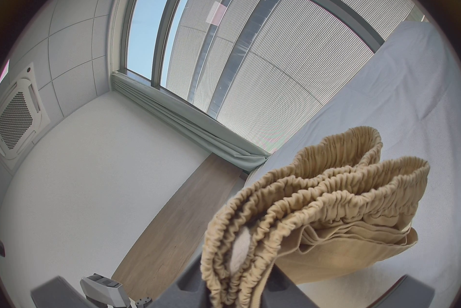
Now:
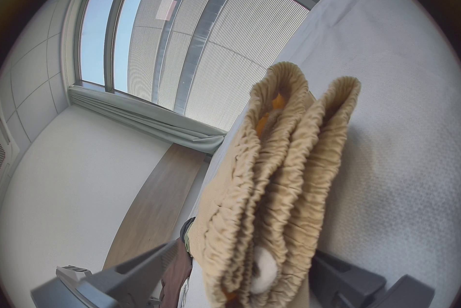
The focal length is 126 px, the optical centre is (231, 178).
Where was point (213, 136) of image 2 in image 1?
[255, 155]
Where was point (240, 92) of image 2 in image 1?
[292, 119]
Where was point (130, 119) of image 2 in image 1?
[174, 120]
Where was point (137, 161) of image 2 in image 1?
[174, 164]
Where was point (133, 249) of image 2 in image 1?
[156, 252]
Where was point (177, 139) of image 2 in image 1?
[218, 151]
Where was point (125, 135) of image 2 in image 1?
[165, 134]
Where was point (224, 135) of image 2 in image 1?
[266, 156]
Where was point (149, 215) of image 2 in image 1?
[179, 222]
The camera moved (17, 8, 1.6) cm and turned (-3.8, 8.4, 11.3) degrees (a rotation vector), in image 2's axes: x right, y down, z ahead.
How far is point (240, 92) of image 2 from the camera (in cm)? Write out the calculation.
Same point in image 1: (292, 119)
Lens distortion: too large to triangulate
Estimated depth ≈ 88.5 cm
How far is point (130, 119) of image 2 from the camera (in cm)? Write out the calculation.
Same point in image 1: (174, 120)
Lens distortion: too large to triangulate
Estimated depth ≈ 101.7 cm
